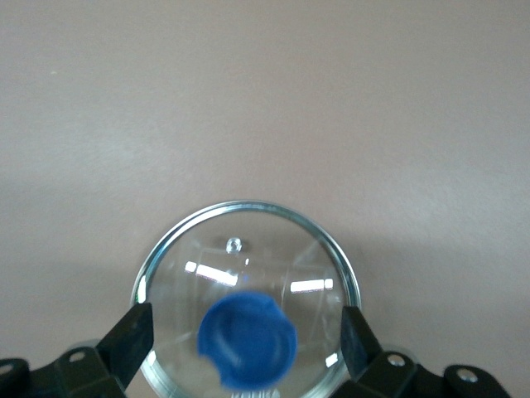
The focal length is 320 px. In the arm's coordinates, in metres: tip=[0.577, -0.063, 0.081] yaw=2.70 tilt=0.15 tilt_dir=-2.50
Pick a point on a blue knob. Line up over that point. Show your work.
Blue knob: pixel (246, 339)
Going straight down, the gripper lands at: (247, 308)
Offset right in the image ≈ -0.001 m
Offset up in the image ≈ -0.017 m
Image right, in the arm's axes = (cos(yaw), sin(yaw)) = (cos(2.70), sin(2.70)) = (-0.904, 0.427)
Image up, in the arm's axes = (-sin(yaw), cos(yaw)) = (-0.427, -0.904)
Move = offset right × image right + offset up × image up = -0.001 × (-0.904, 0.427) + (-0.017) × (-0.427, -0.904) = (0.008, 0.015) m
New position = tip + move = (0.577, -0.063) + (0.008, 0.015) = (0.585, -0.048) m
Length of the move = √(0.008² + 0.015²) = 0.017 m
Lined up to begin with (within 0.02 m)? 0.017 < 0.02, so yes
